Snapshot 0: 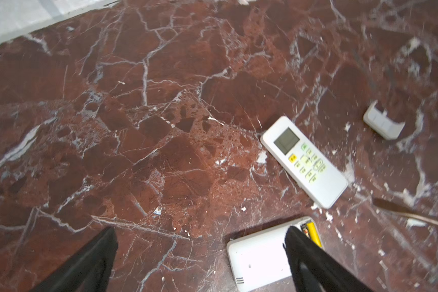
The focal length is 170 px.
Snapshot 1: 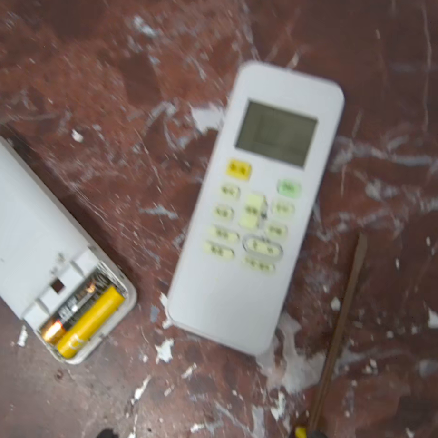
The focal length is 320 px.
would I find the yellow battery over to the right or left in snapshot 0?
Right
